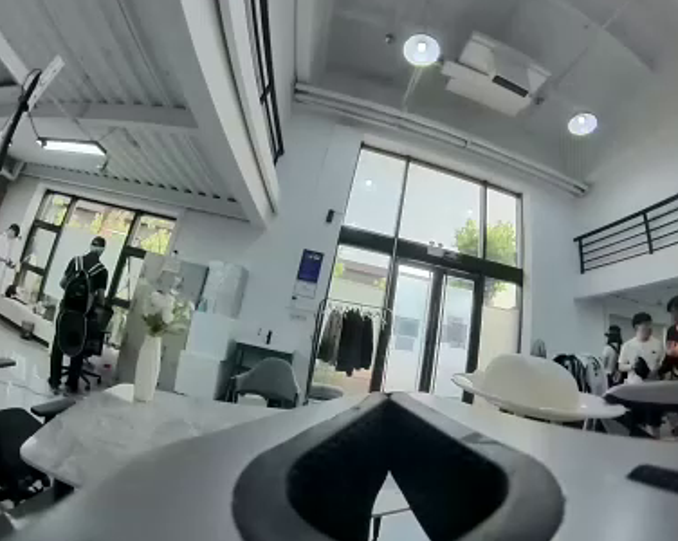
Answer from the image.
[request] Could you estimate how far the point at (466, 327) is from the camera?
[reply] About 4.22 metres.
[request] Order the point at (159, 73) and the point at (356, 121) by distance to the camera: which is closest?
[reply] The point at (159, 73).
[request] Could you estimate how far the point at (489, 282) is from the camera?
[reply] About 4.42 metres.
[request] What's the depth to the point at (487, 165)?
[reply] About 4.62 metres.
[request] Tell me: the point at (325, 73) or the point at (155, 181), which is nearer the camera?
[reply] The point at (155, 181).
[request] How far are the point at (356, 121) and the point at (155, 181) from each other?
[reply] About 3.49 metres.
